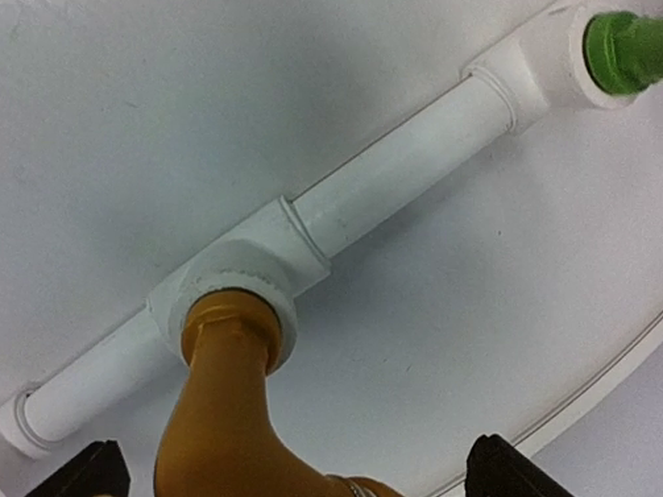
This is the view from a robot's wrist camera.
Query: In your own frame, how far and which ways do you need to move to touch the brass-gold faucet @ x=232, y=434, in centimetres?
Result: left by 1.5 centimeters, then up by 1.5 centimeters, then back by 0.4 centimeters
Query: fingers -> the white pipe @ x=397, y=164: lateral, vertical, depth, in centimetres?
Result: right by 3.3 centimeters, then up by 4.2 centimeters, then forward by 8.7 centimeters
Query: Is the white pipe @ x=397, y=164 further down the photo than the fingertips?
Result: no
